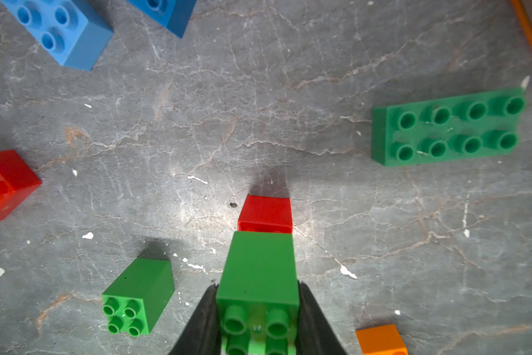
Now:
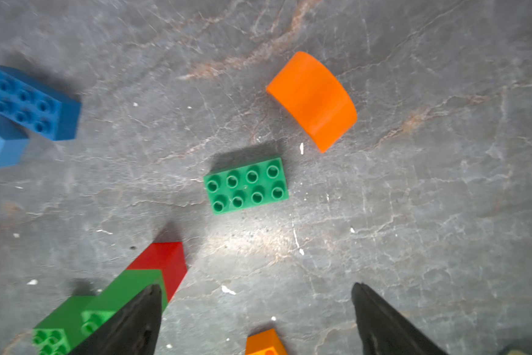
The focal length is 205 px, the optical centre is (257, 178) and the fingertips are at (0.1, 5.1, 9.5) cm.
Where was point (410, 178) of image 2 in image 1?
out of view
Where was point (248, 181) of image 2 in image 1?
[468, 117]
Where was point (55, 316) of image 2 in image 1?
[127, 280]
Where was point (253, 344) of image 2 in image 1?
[369, 341]
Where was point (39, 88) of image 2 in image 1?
out of view
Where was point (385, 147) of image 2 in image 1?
out of view
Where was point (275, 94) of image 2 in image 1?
out of view
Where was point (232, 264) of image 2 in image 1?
[365, 240]
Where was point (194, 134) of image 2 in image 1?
[366, 47]
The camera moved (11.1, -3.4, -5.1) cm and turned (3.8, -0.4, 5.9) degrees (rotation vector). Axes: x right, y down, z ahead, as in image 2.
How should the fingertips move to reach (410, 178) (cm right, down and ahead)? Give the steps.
Match in image 1: out of view, so can't triangulate
Estimated depth ≈ 16.8 cm
Right of the camera = (x - centre x) · depth / focal length = (410 - 257) · 16.8 / 205 = 12.5 cm
Down from the camera = (y - centre y) · depth / focal length = (178 - 178) · 16.8 / 205 = 0.0 cm
From the fingertips = (right, down, depth) - fingertips = (12.5, 0.0, 16.8) - (0.1, 5.1, 9.5) = (12.4, -5.1, 7.3) cm
Between the fingers? no
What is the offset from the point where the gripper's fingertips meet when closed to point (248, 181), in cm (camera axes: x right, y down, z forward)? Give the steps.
Match in image 1: (468, 117)
Lens distortion: small
Corrected for the turn = (468, 117) rotated by (-3.8, 0.4, -5.9) degrees = (460, 110)
Shift in x = 460 - 248 = 212 px
Pixels from centre = 460 - 257 = 203 px
Depth = (focal length · move right - pixels from centre · move ahead) / shift = (205 · 11.1 - 203 · (-5.1)) / 212 = (2275.5 - (-1035.3)) / 212 = 3310.8 / 212 = 15.6 cm
Right of the camera = (x - centre x) · depth / focal length = (248 - 257) · 15.6 / 205 = -0.7 cm
Down from the camera = (y - centre y) · depth / focal length = (181 - 178) · 15.6 / 205 = 0.2 cm
From the fingertips = (right, down, depth) - fingertips = (-0.7, 0.2, 15.6) - (0.1, 5.1, 9.5) = (-0.8, -4.9, 6.1) cm
Between the fingers? no
